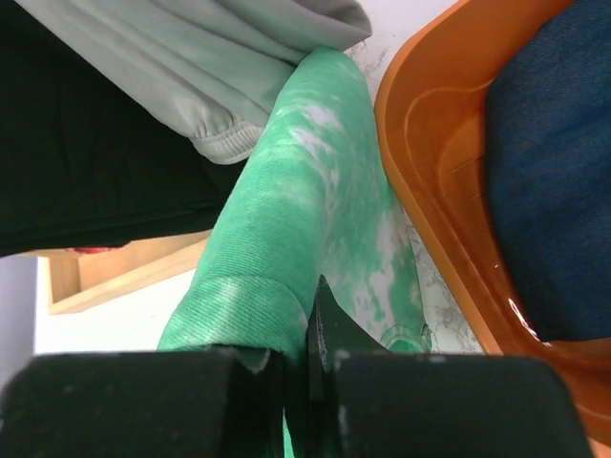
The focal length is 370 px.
Q1. Are the camera and the surface at (37, 209) separated by more than 40 centimetres?
A1. no

Q2. How much distance separates the camera from the surface at (22, 305)? Roughly is fine. Use a full sentence.
A2. The camera sees the surface at (22, 305) at a depth of 72 centimetres.

Q3. Estimate depth: the surface at (556, 275). Roughly is fine. Use a full sentence.
A3. From the lens, the surface at (556, 275) is about 26 centimetres away.

